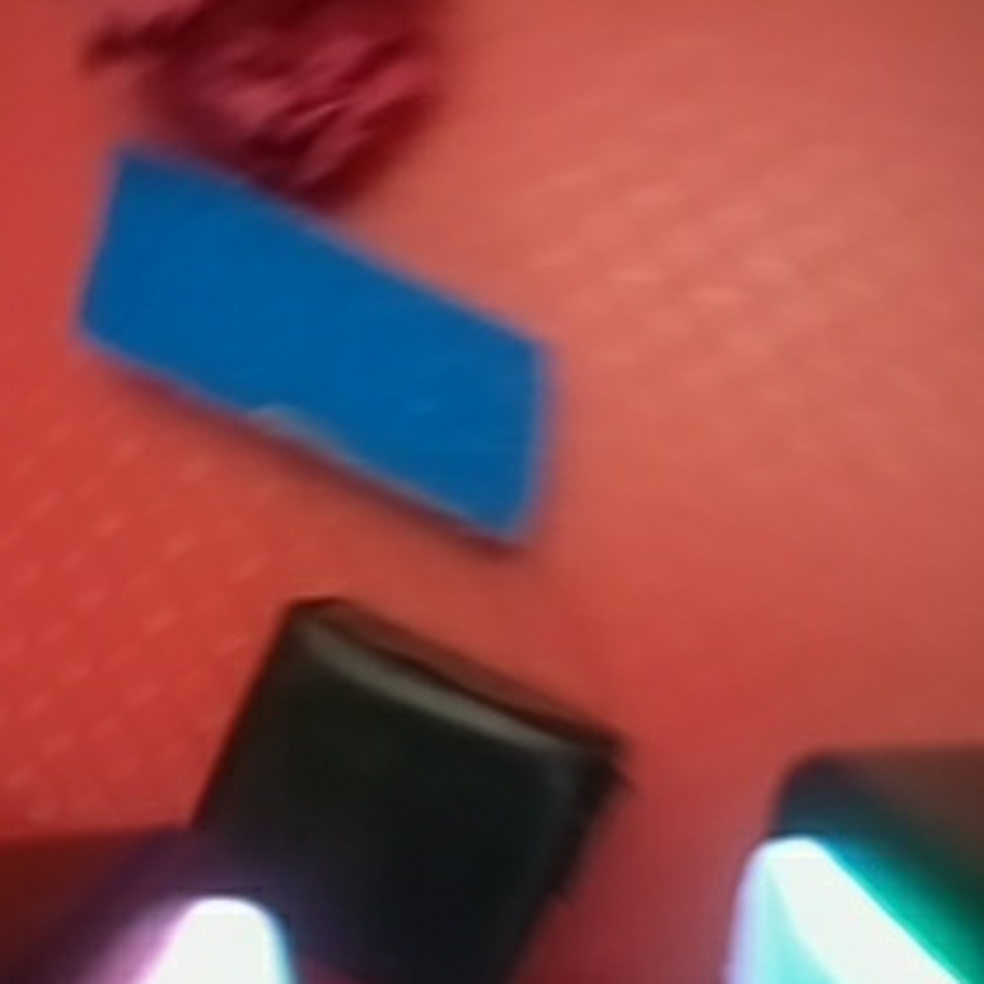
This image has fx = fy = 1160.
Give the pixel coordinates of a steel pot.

No steel pot in view, so I can't say.

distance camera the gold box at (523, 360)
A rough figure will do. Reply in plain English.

I can't see the gold box here.

